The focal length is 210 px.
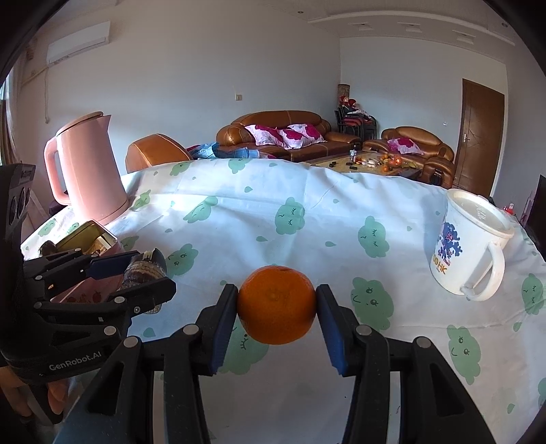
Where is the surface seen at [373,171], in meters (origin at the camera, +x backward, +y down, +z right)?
(-1.484, -0.503, 0.781)

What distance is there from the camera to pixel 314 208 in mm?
299

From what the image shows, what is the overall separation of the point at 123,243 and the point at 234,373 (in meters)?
0.260

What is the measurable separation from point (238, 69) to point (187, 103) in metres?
0.888

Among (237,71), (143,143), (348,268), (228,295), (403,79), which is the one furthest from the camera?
(403,79)

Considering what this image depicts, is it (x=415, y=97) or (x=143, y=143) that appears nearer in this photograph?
(x=143, y=143)

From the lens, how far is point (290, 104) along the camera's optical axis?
2.973m

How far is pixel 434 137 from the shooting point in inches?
94.87

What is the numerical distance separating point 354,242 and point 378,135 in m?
4.196

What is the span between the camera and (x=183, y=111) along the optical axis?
2030mm

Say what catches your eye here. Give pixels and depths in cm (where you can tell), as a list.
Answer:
- cylinder (145, 269): 13.7 cm
- pink kettle (89, 170)
- white printed mug (468, 246)
- round orange (276, 304): 10.1 cm

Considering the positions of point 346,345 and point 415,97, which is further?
point 415,97

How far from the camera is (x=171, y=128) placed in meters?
2.035

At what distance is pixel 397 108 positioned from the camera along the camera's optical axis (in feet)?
9.423

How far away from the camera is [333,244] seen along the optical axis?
253 mm

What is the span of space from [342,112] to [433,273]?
13.475 feet

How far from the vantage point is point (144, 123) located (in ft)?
5.856

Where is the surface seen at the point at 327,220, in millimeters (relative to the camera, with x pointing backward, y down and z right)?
(-289, -21, 73)
